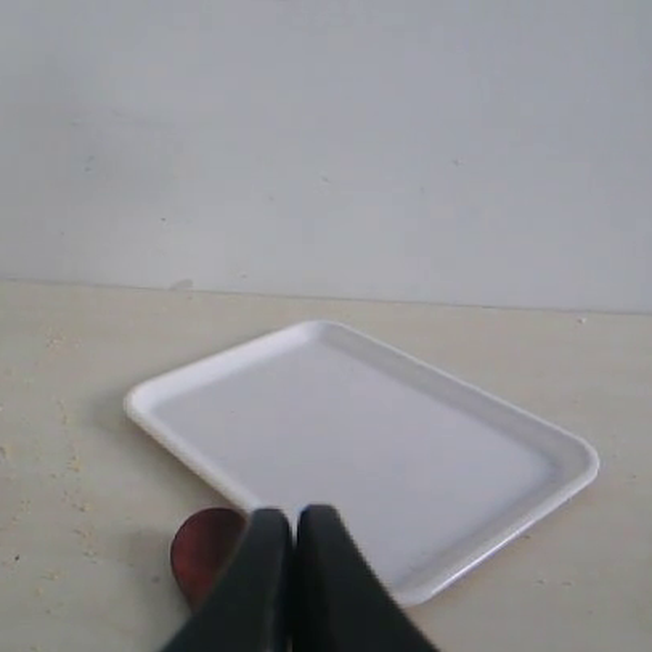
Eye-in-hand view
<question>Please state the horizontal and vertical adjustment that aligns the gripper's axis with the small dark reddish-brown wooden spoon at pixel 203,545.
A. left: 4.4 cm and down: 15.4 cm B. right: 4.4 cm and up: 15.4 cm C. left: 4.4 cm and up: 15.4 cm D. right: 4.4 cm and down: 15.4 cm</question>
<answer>A</answer>
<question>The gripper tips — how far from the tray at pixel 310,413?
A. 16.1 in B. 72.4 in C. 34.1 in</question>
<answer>A</answer>
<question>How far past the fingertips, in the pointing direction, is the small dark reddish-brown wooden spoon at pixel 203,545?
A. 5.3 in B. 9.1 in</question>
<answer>B</answer>
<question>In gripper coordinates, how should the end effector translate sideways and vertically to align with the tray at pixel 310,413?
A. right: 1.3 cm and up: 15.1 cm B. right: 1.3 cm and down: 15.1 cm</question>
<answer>B</answer>
